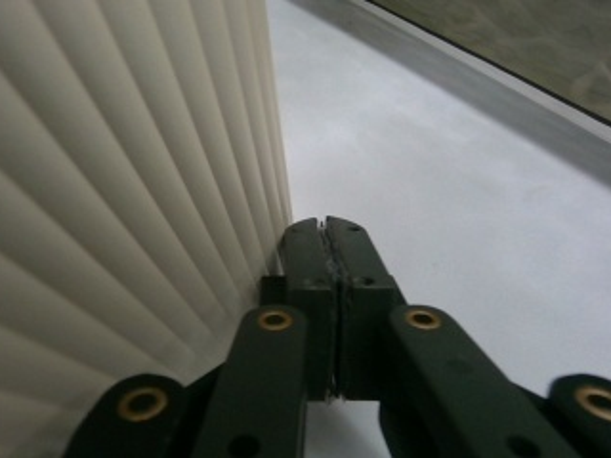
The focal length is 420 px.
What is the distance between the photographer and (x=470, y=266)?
0.13 metres

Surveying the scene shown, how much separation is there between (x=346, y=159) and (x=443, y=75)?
58 mm

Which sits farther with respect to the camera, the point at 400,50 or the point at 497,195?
the point at 400,50

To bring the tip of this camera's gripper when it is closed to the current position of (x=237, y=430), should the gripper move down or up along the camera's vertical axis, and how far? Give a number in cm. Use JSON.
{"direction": "down", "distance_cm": 1.8}

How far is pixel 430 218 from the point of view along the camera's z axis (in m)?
0.14

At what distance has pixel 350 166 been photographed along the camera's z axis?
14.8 cm

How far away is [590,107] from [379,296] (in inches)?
4.70

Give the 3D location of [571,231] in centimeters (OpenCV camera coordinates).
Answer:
(8.1, 0.1, 13.0)

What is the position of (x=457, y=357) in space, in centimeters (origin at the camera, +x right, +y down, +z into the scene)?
(2.2, 1.9, 6.2)

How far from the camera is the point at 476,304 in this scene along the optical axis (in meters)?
0.12

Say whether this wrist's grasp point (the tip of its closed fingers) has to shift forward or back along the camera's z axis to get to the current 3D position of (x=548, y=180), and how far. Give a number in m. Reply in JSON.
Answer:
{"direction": "forward", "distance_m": 0.028}

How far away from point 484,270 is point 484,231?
1.3 cm

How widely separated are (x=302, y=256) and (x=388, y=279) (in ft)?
0.06

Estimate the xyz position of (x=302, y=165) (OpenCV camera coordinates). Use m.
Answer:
(-0.001, -0.023, 0.150)

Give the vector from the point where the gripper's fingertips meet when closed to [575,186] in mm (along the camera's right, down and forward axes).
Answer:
(84, -20, 26)

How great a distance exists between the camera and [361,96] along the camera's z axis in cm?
16.6

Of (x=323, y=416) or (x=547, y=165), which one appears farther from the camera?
(x=547, y=165)

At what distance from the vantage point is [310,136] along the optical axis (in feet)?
0.51

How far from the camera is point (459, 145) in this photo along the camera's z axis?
0.15m

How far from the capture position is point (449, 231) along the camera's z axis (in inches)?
5.22

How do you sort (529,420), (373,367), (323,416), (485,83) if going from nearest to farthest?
1. (529,420)
2. (373,367)
3. (323,416)
4. (485,83)

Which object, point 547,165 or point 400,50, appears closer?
point 547,165

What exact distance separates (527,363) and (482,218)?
0.148ft

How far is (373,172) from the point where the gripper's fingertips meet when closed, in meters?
0.05

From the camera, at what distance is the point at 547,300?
12.0 centimetres

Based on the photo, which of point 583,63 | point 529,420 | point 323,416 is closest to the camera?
point 529,420
